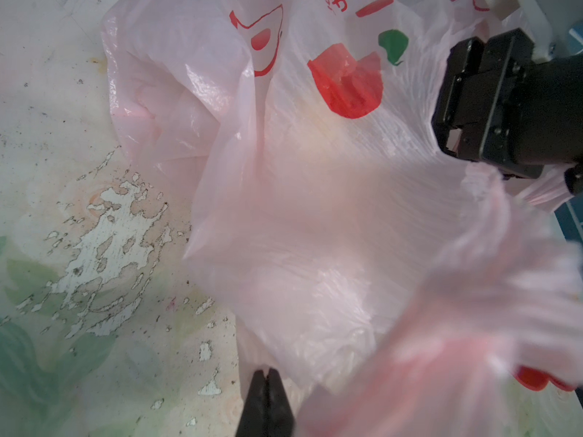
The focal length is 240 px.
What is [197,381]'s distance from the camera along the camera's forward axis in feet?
0.539

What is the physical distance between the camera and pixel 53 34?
0.207 meters

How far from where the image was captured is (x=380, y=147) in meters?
0.143

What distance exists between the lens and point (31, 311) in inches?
5.30

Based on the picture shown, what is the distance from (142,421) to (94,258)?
108 mm

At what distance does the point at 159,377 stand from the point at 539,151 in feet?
0.828

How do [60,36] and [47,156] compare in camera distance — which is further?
[60,36]

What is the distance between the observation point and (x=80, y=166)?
0.585 feet

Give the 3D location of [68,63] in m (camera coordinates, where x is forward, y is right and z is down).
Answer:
(0.204, -0.197, -0.128)

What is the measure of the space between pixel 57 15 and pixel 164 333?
0.288 m

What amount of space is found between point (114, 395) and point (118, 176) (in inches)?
5.92

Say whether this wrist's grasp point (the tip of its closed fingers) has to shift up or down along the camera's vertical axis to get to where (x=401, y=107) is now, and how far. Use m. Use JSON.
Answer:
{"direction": "up", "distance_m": 0.112}

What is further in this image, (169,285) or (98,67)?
(98,67)

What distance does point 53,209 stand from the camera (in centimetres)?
16.0

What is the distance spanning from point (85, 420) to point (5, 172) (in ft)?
0.548

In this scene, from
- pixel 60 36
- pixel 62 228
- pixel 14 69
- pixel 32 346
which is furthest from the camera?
pixel 60 36

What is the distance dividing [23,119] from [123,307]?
15.7 cm

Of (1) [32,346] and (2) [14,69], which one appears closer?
(1) [32,346]

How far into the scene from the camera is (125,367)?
0.483ft

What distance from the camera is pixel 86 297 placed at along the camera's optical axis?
151mm

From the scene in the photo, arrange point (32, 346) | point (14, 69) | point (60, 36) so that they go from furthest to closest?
point (60, 36) > point (14, 69) > point (32, 346)

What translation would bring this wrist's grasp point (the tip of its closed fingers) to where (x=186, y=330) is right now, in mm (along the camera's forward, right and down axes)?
(81, -70, 23)

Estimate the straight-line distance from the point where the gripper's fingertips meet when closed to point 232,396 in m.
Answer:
0.110

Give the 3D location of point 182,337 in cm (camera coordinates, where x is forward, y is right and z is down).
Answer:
(17.0, -8.1, 8.3)

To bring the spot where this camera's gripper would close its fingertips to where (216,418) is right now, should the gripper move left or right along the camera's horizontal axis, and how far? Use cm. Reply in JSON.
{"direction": "left", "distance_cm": 4.4}

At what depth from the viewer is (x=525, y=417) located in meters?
0.327

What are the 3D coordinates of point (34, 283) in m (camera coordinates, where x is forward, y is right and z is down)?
(0.140, -0.168, 0.039)
